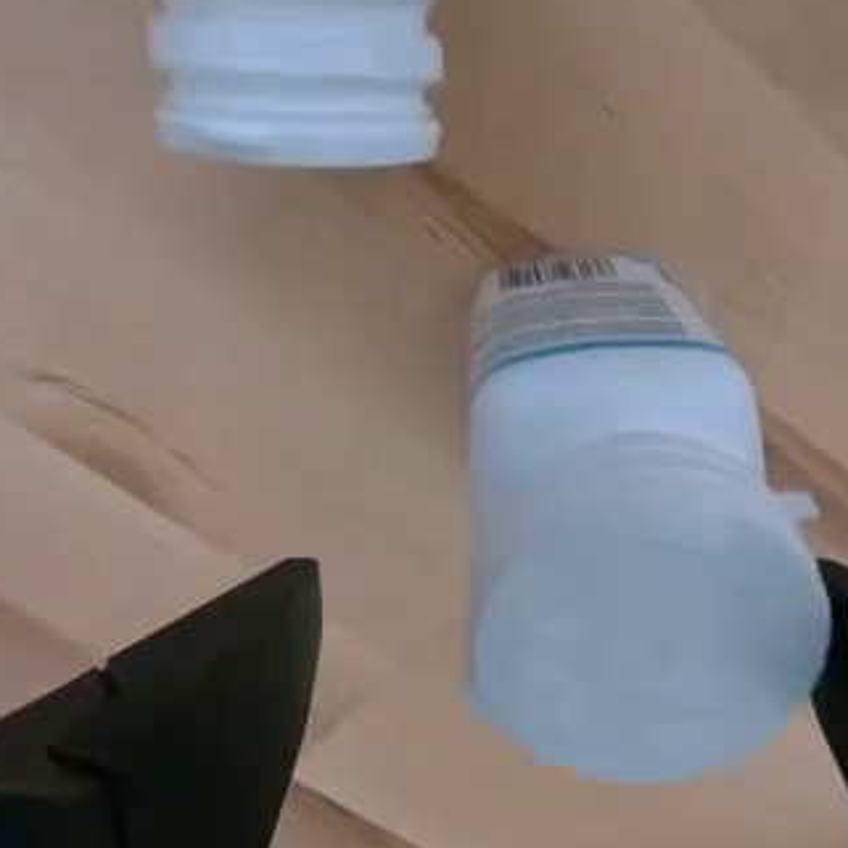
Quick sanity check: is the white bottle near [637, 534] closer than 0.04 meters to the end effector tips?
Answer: Yes
